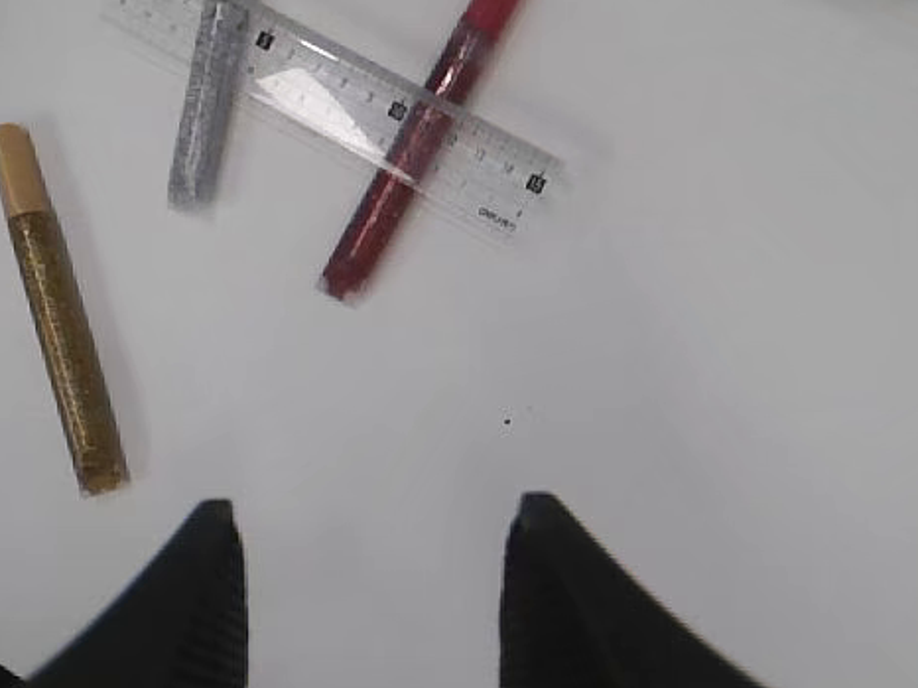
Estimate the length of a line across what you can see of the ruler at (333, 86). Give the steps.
Real span ≈ 2.9 cm
Edges: (310, 132), (352, 52)
Span in the image = sqrt((352 - 310)^2 + (132 - 52)^2) = 90 px
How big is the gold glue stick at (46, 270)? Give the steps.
Real span ≈ 12.9 cm
Edges: (6, 125), (107, 490)
Span in the image = sqrt((107 - 6)^2 + (490 - 125)^2) = 379 px
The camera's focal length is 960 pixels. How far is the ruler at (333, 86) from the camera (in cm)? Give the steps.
Distance = focal length * real span / span in the image = 960 * 2.9 / 90 = 30.9 cm
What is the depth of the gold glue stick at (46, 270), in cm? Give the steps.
Distance = focal length * real span / span in the image = 960 * 12.9 / 379 = 32.7 cm
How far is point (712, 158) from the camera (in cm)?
30.7
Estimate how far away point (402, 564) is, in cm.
31.8
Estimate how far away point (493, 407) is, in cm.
31.5
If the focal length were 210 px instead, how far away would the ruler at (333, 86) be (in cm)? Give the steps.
Distance = focal length * real span / span in the image = 210 * 2.9 / 90 = 6.8 cm
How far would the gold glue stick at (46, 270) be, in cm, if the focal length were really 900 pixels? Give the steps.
Distance = focal length * real span / span in the image = 900 * 12.9 / 379 = 30.6 cm
